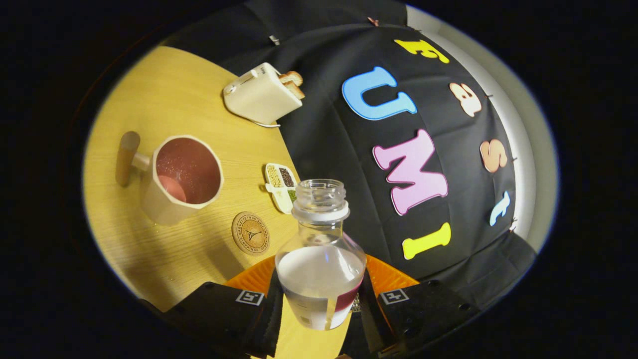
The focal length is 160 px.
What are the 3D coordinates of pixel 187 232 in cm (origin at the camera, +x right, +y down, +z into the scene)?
(-17.0, 6.6, 14.4)

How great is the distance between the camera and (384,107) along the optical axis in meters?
0.598

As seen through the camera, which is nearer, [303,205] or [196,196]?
[303,205]

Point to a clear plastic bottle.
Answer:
(320, 250)

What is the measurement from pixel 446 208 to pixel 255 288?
2.828ft

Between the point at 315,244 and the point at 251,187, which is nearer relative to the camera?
the point at 315,244

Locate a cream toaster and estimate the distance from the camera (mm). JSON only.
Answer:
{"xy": [261, 93], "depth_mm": 304}

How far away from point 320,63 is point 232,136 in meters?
0.648

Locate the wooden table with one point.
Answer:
[170,89]

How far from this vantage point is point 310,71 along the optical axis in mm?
602

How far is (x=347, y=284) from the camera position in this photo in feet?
0.257

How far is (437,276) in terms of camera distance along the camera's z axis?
26.13 inches

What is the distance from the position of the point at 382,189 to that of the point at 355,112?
1.300 feet

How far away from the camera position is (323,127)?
2.134ft

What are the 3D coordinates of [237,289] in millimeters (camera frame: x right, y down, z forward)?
(-48, 66, 63)

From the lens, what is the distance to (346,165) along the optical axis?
66.8 centimetres

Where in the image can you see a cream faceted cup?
(180,177)

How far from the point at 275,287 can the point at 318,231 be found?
0.051 metres

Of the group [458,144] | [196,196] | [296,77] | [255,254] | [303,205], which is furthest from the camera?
[458,144]

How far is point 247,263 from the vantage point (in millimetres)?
209

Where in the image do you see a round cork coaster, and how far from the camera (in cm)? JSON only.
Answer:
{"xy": [251, 233], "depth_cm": 24.5}

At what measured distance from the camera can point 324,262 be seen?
3.34 inches
